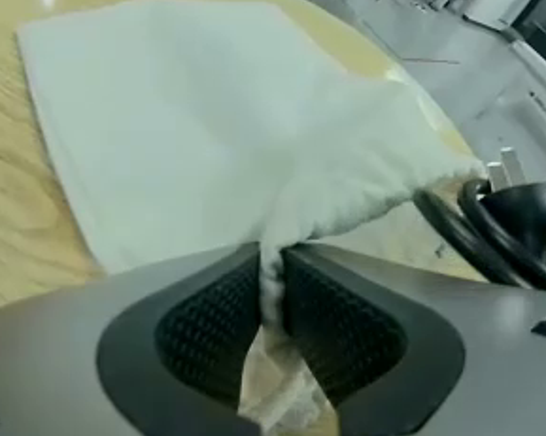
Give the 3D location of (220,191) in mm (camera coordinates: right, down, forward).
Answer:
(-31, -14, 167)

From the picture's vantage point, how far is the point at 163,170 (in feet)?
0.521

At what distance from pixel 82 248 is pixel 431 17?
4.414 metres

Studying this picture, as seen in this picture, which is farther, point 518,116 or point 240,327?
point 518,116

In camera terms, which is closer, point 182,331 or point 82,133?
point 182,331

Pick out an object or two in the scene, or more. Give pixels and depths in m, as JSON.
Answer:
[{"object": "cloth", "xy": [271, 285], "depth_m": 0.121}, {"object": "bag", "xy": [208, 112], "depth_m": 0.180}]

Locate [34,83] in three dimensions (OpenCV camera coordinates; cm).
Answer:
(-15.8, -7.4, 14.0)

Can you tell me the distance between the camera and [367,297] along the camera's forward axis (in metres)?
0.081

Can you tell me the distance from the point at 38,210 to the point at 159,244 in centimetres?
6.7

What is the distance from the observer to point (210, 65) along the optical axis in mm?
193

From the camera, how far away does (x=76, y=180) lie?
0.140 meters

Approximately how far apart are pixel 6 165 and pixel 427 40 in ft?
11.376

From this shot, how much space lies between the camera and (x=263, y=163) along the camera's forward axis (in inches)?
7.13

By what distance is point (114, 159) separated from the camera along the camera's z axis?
0.150 metres

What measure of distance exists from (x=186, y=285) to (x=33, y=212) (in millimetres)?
108

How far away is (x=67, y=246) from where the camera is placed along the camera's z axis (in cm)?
13.2

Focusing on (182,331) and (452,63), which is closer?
(182,331)

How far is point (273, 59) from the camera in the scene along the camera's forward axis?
21.7cm
